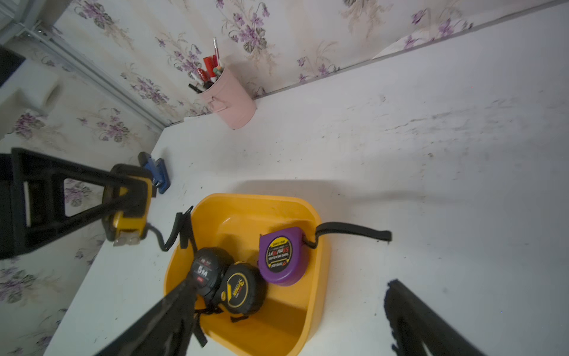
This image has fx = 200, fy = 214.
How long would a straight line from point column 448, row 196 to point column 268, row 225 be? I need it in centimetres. Roughly 24.8 cm.
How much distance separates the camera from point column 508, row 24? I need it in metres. Its depth is about 0.296 m.
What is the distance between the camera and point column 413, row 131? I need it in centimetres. The depth is 29.1 cm.
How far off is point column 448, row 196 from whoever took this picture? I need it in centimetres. 23.5 cm from the camera.
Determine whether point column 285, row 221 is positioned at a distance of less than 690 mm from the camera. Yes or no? yes
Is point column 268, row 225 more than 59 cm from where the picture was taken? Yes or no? no
